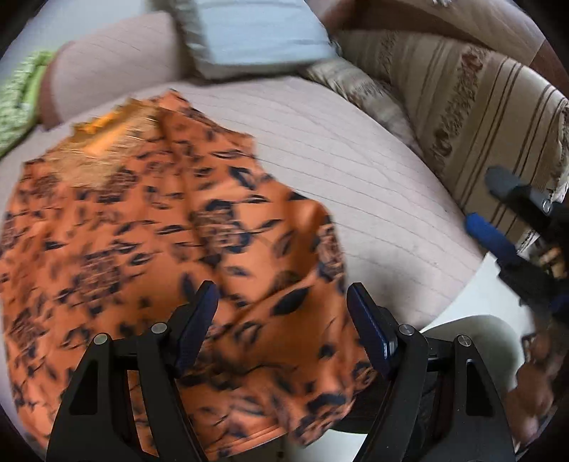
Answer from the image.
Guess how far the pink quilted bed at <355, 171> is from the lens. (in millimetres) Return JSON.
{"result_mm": 320}
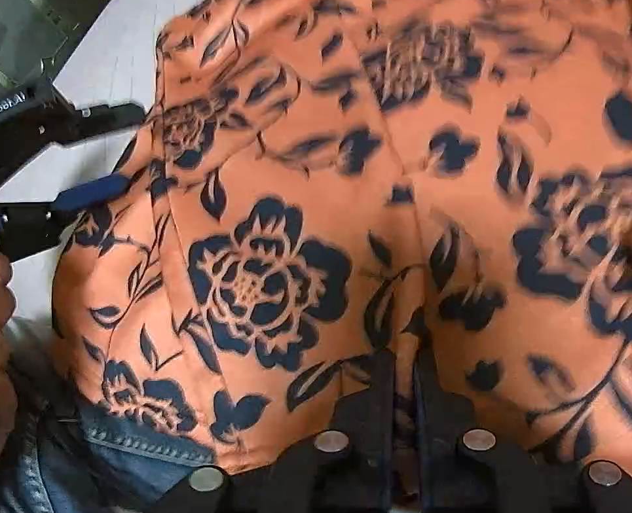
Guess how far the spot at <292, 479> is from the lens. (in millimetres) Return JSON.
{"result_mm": 68}
